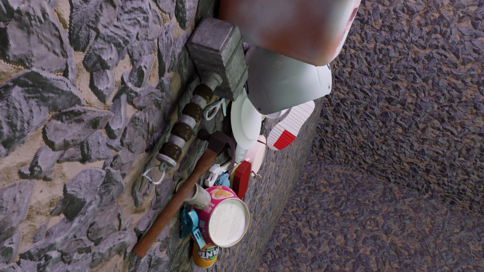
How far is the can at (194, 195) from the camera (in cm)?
86.7
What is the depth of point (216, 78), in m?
0.632
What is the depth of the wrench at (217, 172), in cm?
109.2
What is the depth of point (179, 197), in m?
0.754
